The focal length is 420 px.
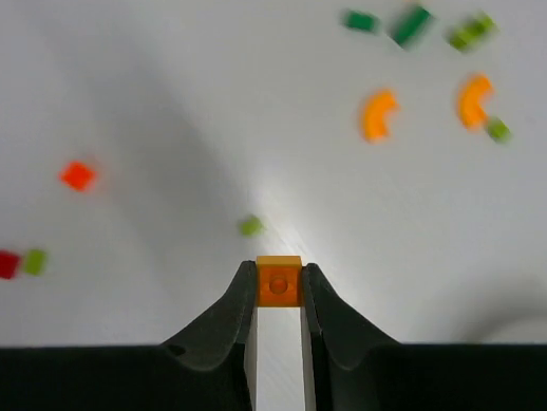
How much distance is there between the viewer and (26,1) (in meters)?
0.289

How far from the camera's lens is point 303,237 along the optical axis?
0.313m

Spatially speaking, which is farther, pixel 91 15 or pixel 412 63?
pixel 412 63

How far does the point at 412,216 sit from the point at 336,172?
0.070 m

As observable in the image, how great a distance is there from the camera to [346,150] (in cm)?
31.5

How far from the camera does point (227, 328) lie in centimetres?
8.7

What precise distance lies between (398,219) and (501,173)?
94 millimetres

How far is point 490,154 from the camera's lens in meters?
0.326

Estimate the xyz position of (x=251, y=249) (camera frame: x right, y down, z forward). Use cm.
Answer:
(-1.6, 3.3, 31.0)

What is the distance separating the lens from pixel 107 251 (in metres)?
0.299

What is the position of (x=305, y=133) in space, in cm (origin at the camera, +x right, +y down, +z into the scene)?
(2.4, -5.4, 31.1)

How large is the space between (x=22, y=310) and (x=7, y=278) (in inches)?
0.96

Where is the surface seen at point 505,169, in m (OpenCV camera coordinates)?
(0.188, -0.029, 0.328)

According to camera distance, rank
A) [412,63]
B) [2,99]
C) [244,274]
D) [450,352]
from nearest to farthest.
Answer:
[450,352] → [244,274] → [2,99] → [412,63]

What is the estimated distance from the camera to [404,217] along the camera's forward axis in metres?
0.321

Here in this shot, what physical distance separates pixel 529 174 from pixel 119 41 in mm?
332

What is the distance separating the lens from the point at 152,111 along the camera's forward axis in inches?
11.79

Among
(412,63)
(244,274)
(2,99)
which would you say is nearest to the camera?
(244,274)

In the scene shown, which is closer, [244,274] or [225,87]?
[244,274]

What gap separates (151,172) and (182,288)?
87 mm

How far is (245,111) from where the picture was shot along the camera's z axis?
12.05 inches

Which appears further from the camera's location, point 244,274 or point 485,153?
point 485,153

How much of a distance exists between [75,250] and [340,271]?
0.634 feet
